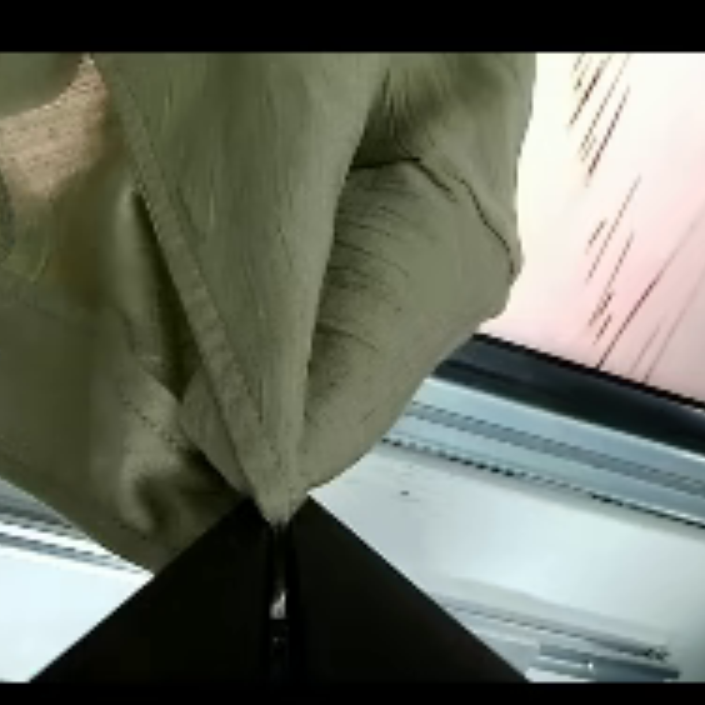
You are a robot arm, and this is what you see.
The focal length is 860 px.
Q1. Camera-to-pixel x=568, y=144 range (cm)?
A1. around 37.0 cm

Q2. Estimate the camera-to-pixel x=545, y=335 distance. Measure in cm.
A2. around 40.6 cm

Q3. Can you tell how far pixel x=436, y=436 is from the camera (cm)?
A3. around 41.9 cm

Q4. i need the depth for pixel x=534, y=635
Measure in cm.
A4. around 47.8 cm

